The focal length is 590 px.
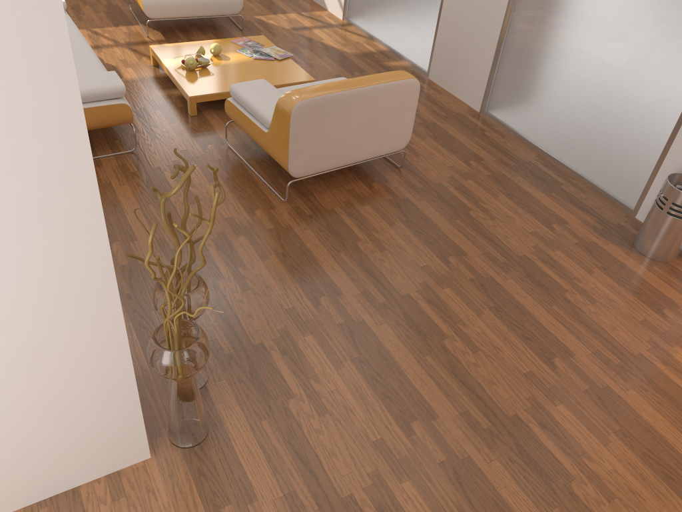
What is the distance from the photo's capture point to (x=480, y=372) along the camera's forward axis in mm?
2629

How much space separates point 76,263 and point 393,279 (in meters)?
1.81

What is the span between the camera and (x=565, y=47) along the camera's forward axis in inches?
154

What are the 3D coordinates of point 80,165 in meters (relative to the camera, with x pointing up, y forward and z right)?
(0.21, 1.37, -0.60)

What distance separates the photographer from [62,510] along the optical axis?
78.1 inches

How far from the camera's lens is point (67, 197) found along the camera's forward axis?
1.40 metres

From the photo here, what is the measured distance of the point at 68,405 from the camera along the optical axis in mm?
1803

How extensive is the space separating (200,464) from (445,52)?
3.95 meters

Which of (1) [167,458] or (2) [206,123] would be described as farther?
(2) [206,123]

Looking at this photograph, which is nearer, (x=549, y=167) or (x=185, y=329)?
(x=185, y=329)

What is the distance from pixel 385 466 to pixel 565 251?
1813mm

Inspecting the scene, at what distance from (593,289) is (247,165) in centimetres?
219

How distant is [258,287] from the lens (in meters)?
2.92

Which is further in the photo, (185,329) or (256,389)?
(256,389)

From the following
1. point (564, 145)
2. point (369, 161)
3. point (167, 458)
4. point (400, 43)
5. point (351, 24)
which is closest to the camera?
point (167, 458)

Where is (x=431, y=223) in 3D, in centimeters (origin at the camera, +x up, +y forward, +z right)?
(19, 349, 53)

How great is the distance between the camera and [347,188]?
369cm

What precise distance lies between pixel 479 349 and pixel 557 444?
1.77ft

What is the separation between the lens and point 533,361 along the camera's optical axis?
271 centimetres

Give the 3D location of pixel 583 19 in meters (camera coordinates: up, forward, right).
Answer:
(1.50, 3.74, 1.54)

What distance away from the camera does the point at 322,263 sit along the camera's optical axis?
10.2 feet

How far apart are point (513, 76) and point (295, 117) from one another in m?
2.04

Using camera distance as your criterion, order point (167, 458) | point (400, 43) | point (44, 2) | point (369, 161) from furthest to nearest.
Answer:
point (400, 43), point (369, 161), point (167, 458), point (44, 2)
